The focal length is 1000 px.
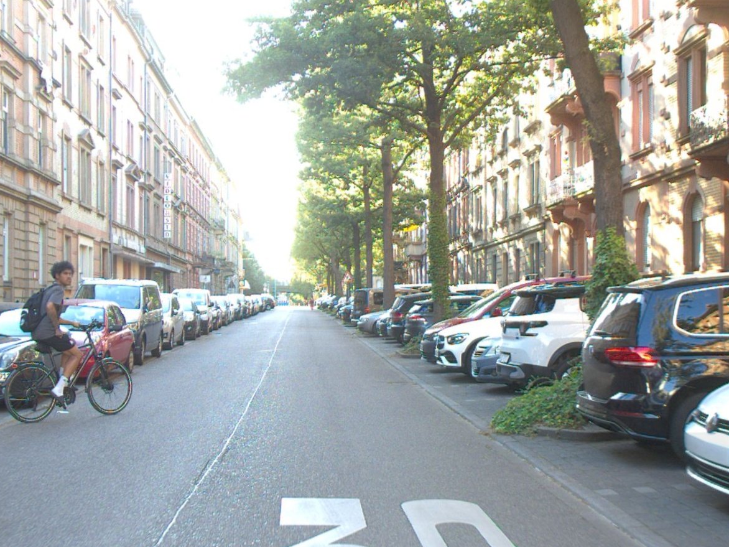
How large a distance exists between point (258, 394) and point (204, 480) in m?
7.53

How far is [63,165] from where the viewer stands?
39.1 meters

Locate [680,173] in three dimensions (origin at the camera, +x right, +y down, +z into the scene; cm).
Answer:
(871, -262, 2785)

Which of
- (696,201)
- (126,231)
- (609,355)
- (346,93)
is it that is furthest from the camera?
(126,231)

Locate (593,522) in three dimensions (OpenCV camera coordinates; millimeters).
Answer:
(1590, 1650, 6985)

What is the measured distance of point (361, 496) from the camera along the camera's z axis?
25.8 feet

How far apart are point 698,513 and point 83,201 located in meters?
39.1

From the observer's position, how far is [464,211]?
215 ft

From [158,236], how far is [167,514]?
60.0 m

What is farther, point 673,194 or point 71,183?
point 71,183

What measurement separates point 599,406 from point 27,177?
28.2m

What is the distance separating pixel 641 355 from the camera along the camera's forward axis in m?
8.90

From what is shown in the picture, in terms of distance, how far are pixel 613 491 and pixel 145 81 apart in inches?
2183

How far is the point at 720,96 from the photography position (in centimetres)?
2556

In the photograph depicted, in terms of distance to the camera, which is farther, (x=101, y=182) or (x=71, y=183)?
(x=101, y=182)

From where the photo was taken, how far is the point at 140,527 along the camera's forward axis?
6688 millimetres

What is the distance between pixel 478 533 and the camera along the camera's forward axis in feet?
22.0

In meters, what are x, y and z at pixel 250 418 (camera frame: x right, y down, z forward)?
(-1.45, 1.76, 12.72)

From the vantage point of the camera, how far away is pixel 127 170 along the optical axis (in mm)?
52664

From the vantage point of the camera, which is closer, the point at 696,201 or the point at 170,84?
the point at 696,201

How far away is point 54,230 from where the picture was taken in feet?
121

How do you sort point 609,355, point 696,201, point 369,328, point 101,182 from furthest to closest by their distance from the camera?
point 101,182, point 369,328, point 696,201, point 609,355

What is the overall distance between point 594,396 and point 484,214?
4895 centimetres
